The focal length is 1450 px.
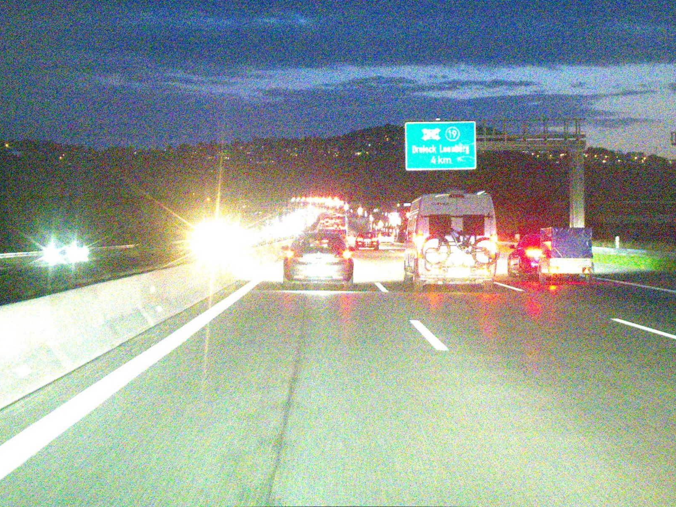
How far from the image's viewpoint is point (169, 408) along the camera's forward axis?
40.9 ft

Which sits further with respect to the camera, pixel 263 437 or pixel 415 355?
pixel 415 355

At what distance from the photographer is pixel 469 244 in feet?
114

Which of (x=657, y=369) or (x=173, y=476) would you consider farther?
(x=657, y=369)

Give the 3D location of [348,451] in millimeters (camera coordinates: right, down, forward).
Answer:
(73, 1386, 10228)

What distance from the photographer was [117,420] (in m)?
11.6

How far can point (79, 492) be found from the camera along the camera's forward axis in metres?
8.52

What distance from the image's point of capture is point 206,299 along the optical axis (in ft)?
95.9

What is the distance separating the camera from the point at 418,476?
9028 millimetres

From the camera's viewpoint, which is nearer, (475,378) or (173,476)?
(173,476)

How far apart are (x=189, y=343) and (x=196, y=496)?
36.8 feet

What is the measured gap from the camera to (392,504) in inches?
322

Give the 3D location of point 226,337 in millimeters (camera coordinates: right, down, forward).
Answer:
(-1587, 1187, 20676)

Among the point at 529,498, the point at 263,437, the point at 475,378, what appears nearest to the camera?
the point at 529,498

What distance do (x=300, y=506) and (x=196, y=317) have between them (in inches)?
673

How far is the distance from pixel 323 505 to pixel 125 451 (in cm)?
231

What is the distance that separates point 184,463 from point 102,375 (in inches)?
230

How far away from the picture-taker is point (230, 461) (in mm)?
9687

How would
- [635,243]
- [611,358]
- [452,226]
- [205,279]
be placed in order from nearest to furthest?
[611,358] < [205,279] < [452,226] < [635,243]

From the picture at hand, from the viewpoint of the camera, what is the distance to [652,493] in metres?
8.62

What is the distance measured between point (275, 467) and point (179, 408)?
3.25 m

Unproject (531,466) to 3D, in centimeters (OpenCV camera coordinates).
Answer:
(127, 139, 952)

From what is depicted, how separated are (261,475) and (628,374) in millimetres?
7648
